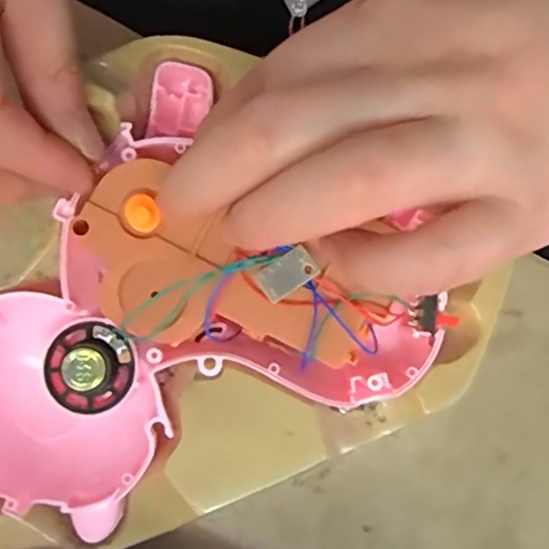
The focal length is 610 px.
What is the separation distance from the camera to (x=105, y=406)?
0.19 meters

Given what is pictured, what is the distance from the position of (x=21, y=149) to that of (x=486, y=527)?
203 mm

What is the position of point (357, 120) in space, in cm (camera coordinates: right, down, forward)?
(1.7, -3.2, 12.6)

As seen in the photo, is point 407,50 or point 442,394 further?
point 442,394

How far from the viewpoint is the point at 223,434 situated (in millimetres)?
183

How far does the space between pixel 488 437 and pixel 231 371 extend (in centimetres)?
10.9

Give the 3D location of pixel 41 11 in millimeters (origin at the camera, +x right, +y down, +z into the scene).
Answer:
(-62, -70, 163)

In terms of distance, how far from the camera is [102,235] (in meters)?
0.18

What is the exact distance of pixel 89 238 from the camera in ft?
0.58

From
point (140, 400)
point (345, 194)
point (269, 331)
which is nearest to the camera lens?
point (345, 194)

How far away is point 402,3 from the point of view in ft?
0.44

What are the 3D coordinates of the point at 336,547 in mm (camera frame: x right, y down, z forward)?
(23, 101, 227)

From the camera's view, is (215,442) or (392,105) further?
(215,442)

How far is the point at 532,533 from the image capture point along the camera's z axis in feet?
0.74

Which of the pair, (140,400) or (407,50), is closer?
(407,50)

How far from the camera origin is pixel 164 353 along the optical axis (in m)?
0.18

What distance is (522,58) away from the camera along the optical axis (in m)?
0.13

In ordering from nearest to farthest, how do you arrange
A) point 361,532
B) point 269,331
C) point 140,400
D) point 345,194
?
point 345,194 → point 269,331 → point 140,400 → point 361,532

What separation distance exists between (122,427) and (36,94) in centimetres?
10.5

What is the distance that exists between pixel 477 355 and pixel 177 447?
3.72 inches

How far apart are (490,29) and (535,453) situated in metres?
0.16

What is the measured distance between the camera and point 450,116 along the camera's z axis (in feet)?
0.41

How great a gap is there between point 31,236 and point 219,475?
93mm
